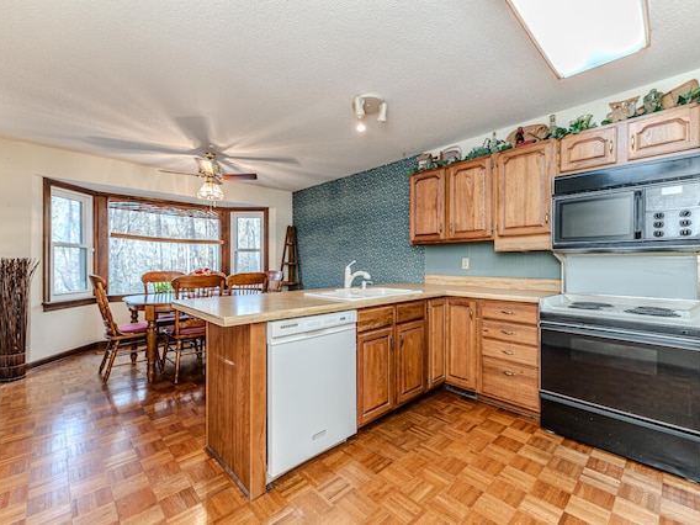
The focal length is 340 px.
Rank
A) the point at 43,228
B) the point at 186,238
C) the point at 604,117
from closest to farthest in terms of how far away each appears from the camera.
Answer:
the point at 604,117, the point at 43,228, the point at 186,238

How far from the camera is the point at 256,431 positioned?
162cm

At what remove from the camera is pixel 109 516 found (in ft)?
4.81

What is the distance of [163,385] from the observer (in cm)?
302

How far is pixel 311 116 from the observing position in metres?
2.72

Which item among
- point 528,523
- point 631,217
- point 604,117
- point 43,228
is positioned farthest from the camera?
point 43,228

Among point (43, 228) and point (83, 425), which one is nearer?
point (83, 425)

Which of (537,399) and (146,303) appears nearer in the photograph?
(537,399)

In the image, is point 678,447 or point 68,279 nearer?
point 678,447

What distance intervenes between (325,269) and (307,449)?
3.30 meters

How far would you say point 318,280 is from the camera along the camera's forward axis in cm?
513

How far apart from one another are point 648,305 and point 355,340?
1.91 m

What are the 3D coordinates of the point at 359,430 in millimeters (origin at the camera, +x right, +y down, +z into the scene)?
(62, 1125, 2245)

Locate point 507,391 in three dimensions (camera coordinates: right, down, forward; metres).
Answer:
(1.15, 0.95, 2.47)

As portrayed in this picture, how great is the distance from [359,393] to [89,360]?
339 cm

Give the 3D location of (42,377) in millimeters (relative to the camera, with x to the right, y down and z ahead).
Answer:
(-2914, 1091, 3157)

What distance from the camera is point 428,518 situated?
4.90 ft

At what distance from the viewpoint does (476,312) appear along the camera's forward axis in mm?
2628

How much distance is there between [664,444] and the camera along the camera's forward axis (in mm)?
1791

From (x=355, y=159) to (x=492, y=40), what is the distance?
7.12ft

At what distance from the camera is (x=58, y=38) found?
5.80 ft

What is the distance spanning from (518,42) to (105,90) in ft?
8.57

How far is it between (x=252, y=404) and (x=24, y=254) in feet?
11.1
